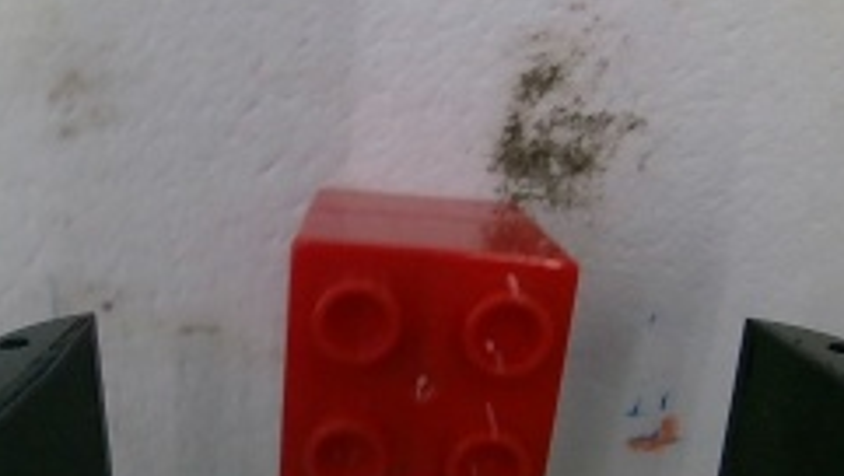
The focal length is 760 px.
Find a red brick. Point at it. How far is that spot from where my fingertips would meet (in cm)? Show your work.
Where the fingertips would meet: pixel (408, 362), depth ≈ 11.2 cm
Red brick: pixel (429, 351), depth ≈ 8.8 cm
Ahead = object depth − fingertip depth = 8.8 − 11.2 = -2.4 cm
Right of the fingertips ≈ 0.0 cm
Down from the fingertips ≈ -0.3 cm
Distance = √(ahead² + right² + down²) = √((-2.4)² + 0.0² + (-0.3)²) = 2.4 cm
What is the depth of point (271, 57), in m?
0.112
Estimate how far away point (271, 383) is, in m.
0.126
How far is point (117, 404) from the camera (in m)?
0.129
